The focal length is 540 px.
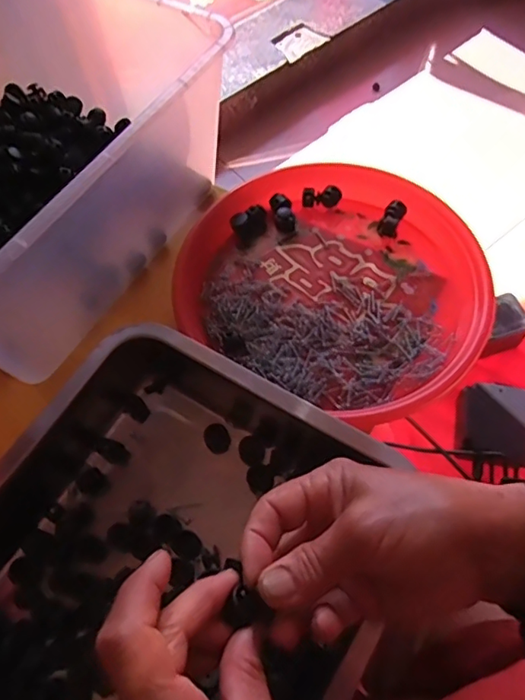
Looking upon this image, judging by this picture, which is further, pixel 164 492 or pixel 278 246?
pixel 278 246

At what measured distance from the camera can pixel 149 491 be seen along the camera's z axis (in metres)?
0.37

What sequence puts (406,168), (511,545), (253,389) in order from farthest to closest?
(406,168), (253,389), (511,545)

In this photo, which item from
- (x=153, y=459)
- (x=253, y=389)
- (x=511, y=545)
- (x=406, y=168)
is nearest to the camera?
(x=511, y=545)

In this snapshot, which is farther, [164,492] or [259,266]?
[259,266]

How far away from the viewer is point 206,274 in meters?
0.44

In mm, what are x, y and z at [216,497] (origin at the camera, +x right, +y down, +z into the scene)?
(-31, 100, 365)

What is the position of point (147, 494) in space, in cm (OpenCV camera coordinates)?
(-8.0, 10.0, 37.3)

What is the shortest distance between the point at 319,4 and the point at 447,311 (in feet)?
3.90

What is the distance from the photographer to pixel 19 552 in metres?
0.34

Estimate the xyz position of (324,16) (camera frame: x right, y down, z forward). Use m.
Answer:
(0.147, -0.792, 1.278)

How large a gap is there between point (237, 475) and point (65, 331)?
0.17 metres

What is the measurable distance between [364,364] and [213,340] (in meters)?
0.12

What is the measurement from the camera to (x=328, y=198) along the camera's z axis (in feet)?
1.54

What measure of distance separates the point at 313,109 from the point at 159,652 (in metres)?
1.29

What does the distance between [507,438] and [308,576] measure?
394mm

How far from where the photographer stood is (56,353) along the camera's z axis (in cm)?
40.7

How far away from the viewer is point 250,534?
0.26m

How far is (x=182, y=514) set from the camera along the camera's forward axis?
0.36 meters

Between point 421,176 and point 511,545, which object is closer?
point 511,545

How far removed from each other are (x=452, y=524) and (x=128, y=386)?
253mm

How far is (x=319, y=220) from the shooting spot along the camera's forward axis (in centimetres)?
47.0

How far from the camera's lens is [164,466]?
38.2 centimetres
